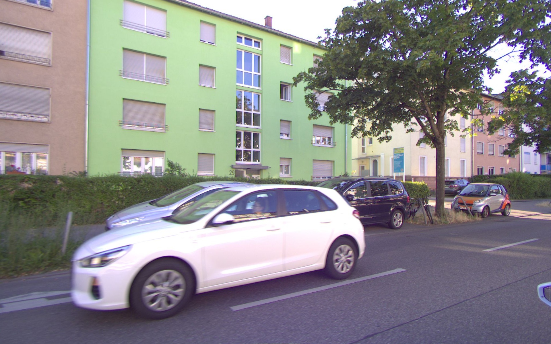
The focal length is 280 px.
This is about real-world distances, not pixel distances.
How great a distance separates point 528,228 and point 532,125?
52.6 feet

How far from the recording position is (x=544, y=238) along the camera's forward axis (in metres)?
7.52

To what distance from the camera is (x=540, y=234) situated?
324 inches

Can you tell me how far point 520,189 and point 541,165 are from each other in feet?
96.0

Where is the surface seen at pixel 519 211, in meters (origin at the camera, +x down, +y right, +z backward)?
(1.90, 12.80, -14.93)

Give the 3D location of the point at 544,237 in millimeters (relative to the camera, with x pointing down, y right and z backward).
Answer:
(1640, 7159, -7587)

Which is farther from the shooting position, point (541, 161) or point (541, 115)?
point (541, 161)

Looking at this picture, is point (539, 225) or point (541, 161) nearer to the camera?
point (539, 225)

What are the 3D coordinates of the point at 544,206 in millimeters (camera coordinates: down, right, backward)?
(1948, 16760, -17751)

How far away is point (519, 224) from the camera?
1028 centimetres

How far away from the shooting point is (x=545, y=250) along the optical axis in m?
6.13

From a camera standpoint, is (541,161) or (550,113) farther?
(541,161)

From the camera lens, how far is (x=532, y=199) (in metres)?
23.1

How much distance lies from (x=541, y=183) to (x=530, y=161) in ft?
76.3

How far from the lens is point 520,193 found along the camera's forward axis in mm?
25346

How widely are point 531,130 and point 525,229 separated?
15.0m

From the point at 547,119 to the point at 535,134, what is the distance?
171 cm

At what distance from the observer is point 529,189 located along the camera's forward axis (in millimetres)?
26363

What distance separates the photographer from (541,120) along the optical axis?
1912cm

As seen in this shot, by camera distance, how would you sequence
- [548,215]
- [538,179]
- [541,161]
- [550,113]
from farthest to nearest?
[541,161] → [538,179] → [550,113] → [548,215]

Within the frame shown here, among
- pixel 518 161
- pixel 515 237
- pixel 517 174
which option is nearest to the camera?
pixel 515 237

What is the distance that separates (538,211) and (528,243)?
11.6 meters

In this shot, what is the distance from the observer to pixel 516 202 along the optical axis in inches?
787
